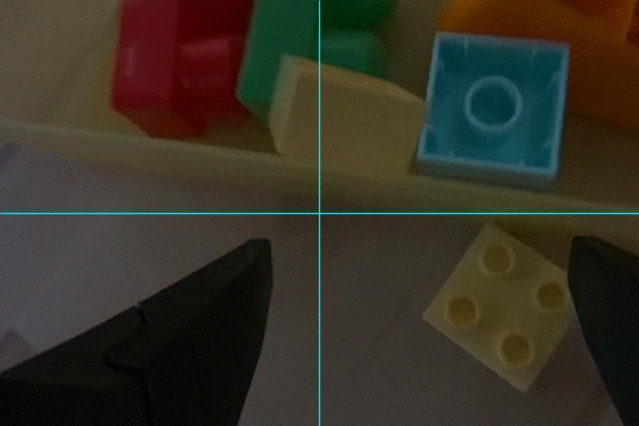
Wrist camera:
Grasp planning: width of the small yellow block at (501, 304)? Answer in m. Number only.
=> 0.032
